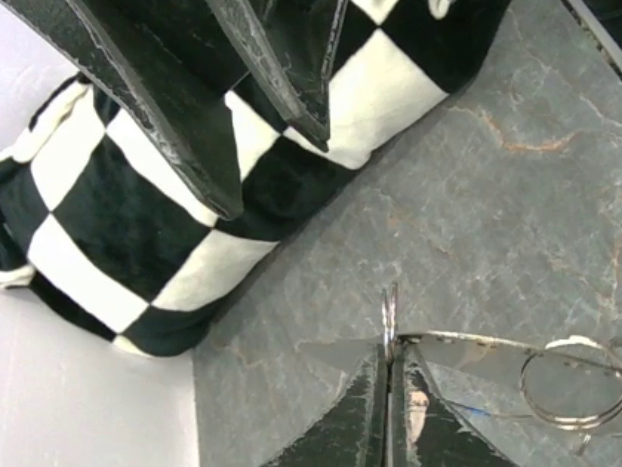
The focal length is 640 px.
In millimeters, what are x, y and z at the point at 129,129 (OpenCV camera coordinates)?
(-189, -109, 723)

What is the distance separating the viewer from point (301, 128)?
171 millimetres

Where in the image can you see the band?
(458,349)

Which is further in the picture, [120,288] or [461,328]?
[120,288]

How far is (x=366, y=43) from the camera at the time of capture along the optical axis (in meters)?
0.629

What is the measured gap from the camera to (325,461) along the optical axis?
8.3 cm

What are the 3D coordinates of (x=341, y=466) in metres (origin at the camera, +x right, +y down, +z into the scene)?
(0.004, 0.030, 0.081)

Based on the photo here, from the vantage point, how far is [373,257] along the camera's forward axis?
0.697 m

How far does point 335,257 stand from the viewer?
0.755 meters

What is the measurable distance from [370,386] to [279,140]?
0.591 metres

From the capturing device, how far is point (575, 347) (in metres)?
0.458

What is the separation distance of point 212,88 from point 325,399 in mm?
512

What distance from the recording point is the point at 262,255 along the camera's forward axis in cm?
84.6

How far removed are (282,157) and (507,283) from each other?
290mm

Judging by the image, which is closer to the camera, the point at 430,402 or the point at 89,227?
the point at 430,402

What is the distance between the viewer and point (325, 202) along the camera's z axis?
31.34 inches

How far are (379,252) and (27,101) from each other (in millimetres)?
510

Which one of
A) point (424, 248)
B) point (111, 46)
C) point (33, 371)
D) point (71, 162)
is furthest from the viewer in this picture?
point (33, 371)
